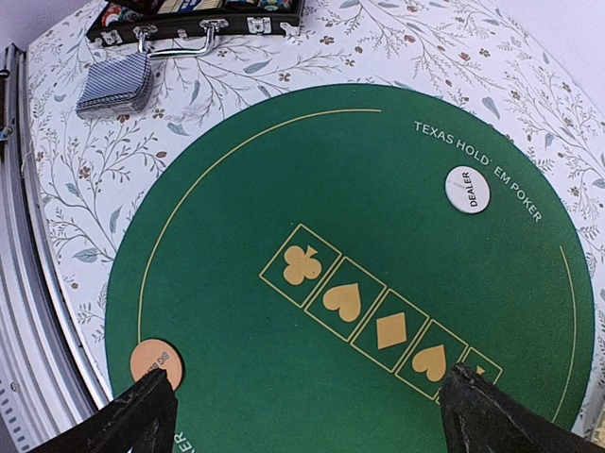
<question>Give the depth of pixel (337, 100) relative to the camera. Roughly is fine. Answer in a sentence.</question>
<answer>Relative to the camera, pixel (337, 100) sits at a depth of 31 cm.</answer>
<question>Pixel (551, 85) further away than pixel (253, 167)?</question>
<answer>Yes.</answer>
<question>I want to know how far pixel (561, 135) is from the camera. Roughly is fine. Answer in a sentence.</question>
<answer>The distance between the lens and pixel (561, 135) is 30 cm.</answer>
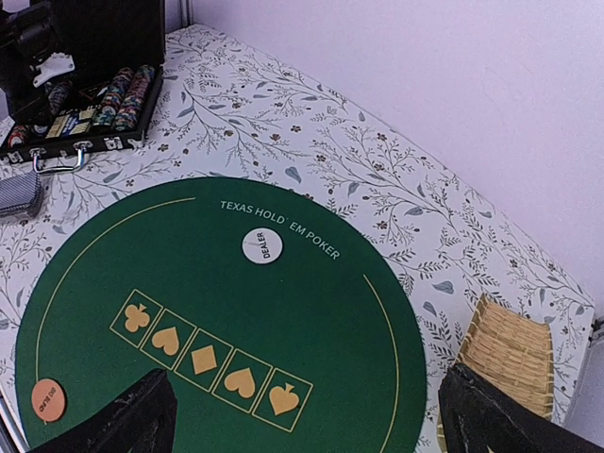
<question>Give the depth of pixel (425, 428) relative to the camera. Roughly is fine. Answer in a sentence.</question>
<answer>Relative to the camera, pixel (425, 428) sits at a depth of 28 cm.</answer>
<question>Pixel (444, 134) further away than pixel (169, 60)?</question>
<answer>No.</answer>
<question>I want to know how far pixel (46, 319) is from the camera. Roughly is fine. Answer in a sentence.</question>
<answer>The distance between the lens and pixel (46, 319) is 29 cm.</answer>
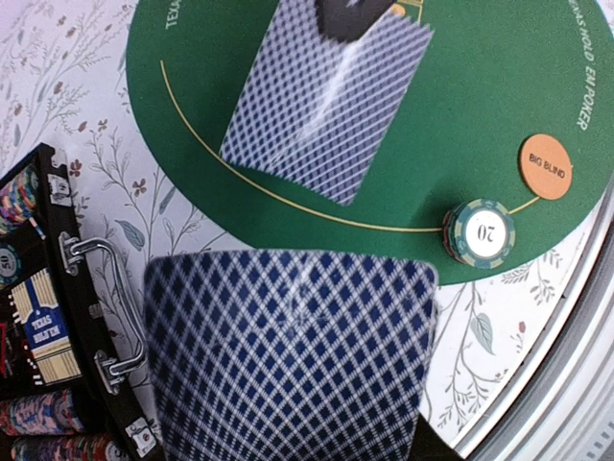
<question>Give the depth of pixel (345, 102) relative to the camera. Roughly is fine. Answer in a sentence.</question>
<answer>Relative to the camera, pixel (345, 102) sits at a depth of 12 cm.</answer>
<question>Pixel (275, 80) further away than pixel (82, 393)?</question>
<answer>No.</answer>
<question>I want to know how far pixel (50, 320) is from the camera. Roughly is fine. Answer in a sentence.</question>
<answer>The distance between the lens and pixel (50, 320) is 20 cm.</answer>
